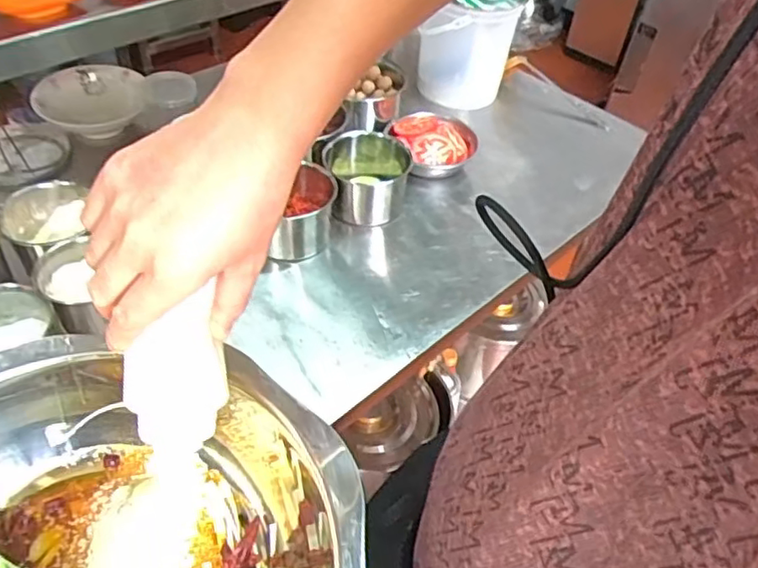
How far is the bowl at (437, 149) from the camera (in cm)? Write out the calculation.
Opposite edges: (386, 132), (475, 133)
Physical size ≈ 15.3 cm
Apparent size = √((475 - 386)² + (133 - 132)²) = 89 px
Focal length ≈ 630 px
Depth = focal length × physical size / apparent size = 630 × 15.3 / 89 = 108.3 cm
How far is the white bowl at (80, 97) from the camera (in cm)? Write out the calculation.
Opposite edges: (30, 102), (145, 102)
Physical size ≈ 19.2 cm
Apparent size = 145 - 30 = 115 px
Depth = focal length × physical size / apparent size = 630 × 19.2 / 115 = 105.2 cm
